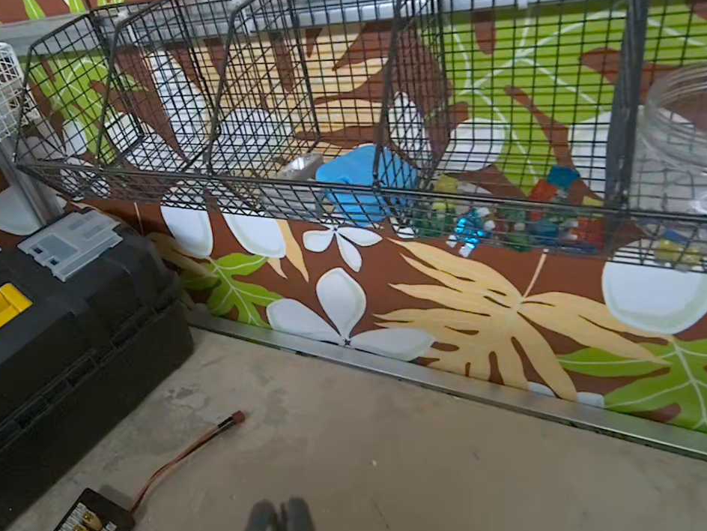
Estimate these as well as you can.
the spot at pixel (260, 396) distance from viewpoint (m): 0.596
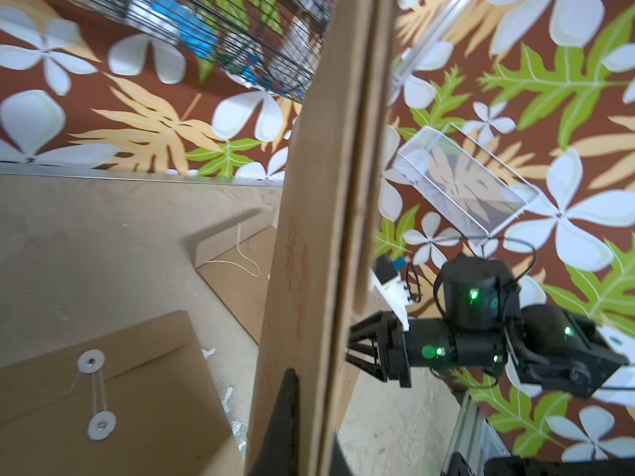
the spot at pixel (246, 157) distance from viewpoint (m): 0.673
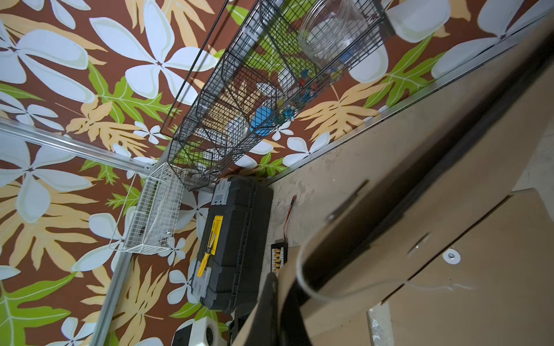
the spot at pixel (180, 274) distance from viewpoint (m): 0.732
